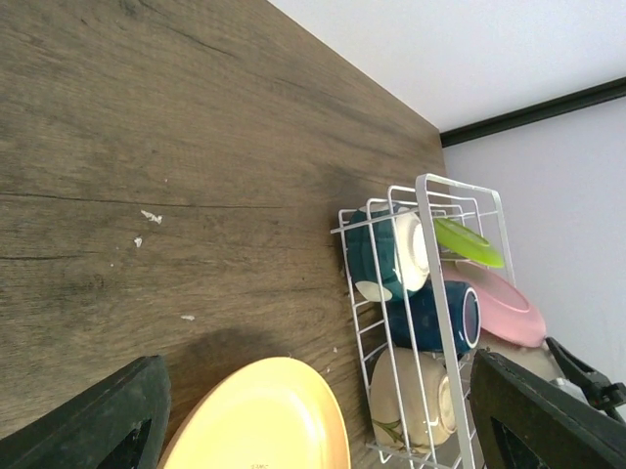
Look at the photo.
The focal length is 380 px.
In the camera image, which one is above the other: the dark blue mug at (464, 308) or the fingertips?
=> The dark blue mug at (464, 308)
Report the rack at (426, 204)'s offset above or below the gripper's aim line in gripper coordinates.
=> 4.5 centimeters down
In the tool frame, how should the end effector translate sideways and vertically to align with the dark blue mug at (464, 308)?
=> 16.4 centimeters right, 18.0 centimeters down
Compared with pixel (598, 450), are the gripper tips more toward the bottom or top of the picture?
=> Top
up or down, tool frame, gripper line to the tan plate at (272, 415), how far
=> 17.7 centimeters down
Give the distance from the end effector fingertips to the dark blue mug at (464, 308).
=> 37.4 centimeters
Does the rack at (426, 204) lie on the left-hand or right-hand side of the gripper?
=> Right
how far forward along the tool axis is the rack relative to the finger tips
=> 25.1 centimeters
